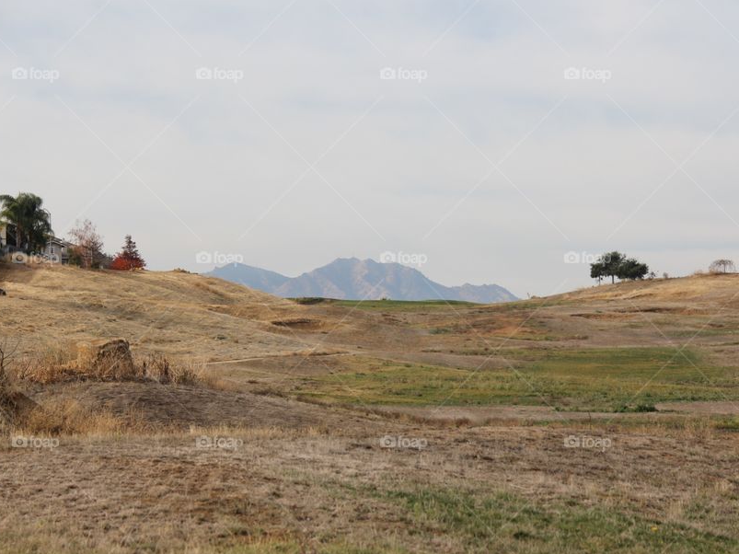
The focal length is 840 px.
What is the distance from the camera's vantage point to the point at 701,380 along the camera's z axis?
4546cm

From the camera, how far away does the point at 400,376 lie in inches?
1844

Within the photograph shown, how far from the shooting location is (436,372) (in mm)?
49862

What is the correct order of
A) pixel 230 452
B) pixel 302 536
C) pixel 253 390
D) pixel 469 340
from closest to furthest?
pixel 302 536
pixel 230 452
pixel 253 390
pixel 469 340

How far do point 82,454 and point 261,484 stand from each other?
4130 millimetres

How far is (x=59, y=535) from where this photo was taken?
10.3 metres

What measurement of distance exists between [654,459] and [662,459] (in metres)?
0.19

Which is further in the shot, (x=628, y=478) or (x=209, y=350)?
(x=209, y=350)

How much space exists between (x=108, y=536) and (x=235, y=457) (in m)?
5.25

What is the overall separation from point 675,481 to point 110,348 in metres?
18.8

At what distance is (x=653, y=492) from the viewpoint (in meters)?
15.1

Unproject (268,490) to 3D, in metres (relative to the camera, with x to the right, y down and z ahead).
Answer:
(-1.57, 3.30, 13.00)

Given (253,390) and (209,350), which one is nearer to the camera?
(253,390)

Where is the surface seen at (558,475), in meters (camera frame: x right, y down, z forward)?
(3.66, 3.85, 16.16)

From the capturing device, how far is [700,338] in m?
72.1

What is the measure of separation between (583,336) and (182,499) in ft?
229

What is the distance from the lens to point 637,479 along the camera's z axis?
53.4 ft

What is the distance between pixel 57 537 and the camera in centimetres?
1006

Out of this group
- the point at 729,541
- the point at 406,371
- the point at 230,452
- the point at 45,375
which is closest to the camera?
the point at 729,541

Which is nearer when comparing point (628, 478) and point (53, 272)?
point (628, 478)

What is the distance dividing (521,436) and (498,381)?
2464 cm

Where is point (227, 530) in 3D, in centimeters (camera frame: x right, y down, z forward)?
(-181, 324, 1074)

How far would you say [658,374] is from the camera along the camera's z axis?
1975 inches
